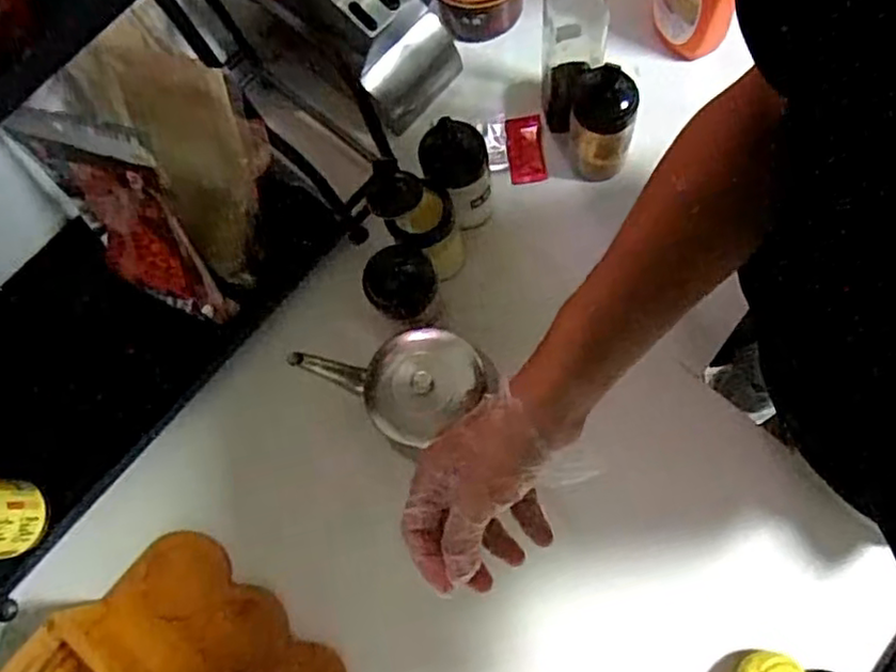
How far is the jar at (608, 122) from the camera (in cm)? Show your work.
Opposite edges: (612, 63), (589, 181)
True size ≈ 11.9 cm
Size in pixels = √((612 - 589)² + (181 - 63)²) = 120 px
Focal length ≈ 690 px
Depth = focal length · true size / size in pixels = 690 · 11.9 / 120 = 68.4 cm
